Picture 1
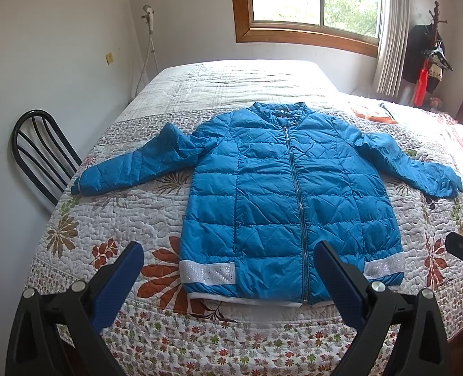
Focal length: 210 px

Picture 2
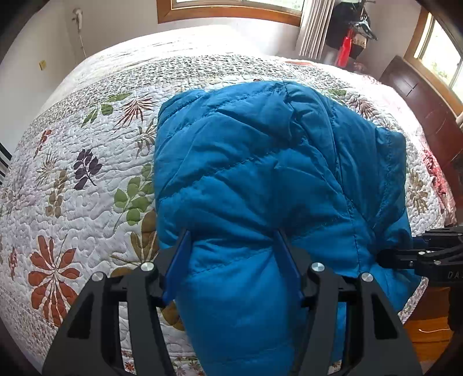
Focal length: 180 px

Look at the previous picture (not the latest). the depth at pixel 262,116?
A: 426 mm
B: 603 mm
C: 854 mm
B: 603 mm
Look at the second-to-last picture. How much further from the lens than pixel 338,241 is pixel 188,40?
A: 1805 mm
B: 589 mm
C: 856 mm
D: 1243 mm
D: 1243 mm
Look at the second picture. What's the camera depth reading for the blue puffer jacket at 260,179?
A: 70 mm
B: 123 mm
B: 123 mm
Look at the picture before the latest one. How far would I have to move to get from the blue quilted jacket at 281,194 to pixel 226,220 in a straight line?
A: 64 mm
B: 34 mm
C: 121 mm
C: 121 mm
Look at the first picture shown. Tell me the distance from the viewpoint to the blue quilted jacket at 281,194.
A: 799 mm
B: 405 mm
B: 405 mm
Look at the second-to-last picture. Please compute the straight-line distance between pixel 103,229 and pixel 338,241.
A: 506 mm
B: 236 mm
A: 506 mm
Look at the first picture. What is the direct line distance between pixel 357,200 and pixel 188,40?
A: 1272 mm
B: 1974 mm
B: 1974 mm
